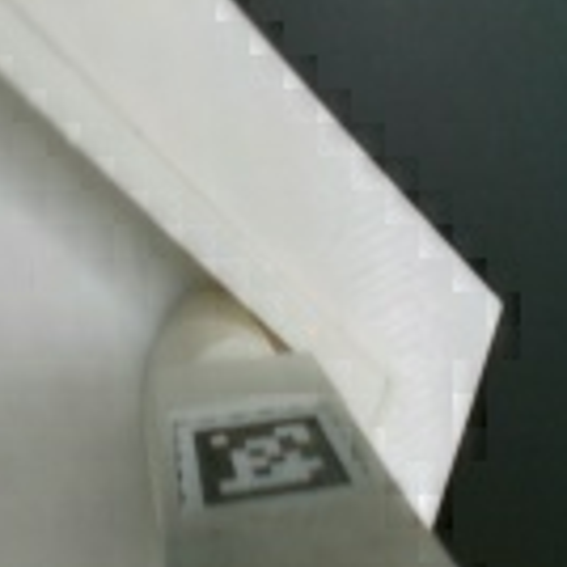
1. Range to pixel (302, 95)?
about 13.1 cm
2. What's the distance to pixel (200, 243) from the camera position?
about 13.0 cm
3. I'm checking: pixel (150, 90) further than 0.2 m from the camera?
no
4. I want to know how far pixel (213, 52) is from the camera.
about 12.5 cm
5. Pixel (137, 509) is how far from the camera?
about 16.2 cm
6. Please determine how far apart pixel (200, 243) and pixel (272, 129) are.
about 1.9 cm
